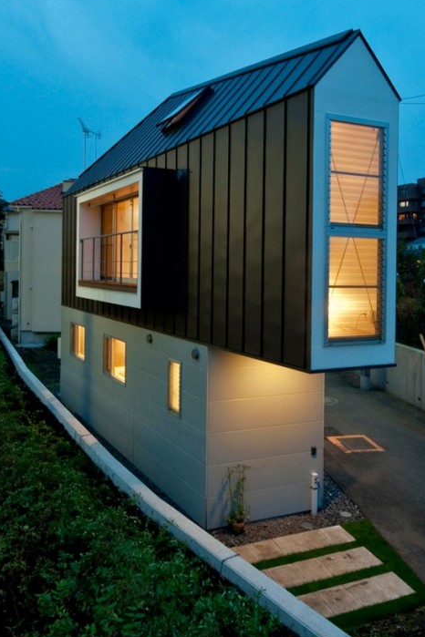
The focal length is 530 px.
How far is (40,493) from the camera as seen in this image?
4.66 m

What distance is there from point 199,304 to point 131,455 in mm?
4056

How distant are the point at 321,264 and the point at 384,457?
6.01 m

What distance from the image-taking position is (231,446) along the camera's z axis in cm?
756

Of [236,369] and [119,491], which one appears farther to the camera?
[236,369]

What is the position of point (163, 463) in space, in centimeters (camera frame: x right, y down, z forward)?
(-80, 240, 897)

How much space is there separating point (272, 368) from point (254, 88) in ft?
13.1

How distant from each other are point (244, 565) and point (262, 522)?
3383mm

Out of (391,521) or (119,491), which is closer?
(119,491)

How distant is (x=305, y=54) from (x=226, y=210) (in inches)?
91.7

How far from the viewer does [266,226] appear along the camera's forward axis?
6301 millimetres

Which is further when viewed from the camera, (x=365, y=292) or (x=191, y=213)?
(x=191, y=213)

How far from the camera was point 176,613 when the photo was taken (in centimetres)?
295

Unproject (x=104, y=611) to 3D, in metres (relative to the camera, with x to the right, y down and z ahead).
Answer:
(-0.56, 1.52, 2.85)

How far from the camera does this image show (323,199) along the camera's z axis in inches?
221

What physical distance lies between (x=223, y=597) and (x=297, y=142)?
14.5 ft

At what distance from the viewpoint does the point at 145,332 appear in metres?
9.78

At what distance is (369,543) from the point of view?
699 cm

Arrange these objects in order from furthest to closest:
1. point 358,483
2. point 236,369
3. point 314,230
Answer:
point 358,483, point 236,369, point 314,230

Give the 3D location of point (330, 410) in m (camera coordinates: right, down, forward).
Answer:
(2.98, 2.30, 13.30)

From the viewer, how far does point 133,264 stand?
1063cm

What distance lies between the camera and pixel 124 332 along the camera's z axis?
10.8 metres

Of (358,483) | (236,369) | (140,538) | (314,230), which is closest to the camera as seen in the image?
(140,538)
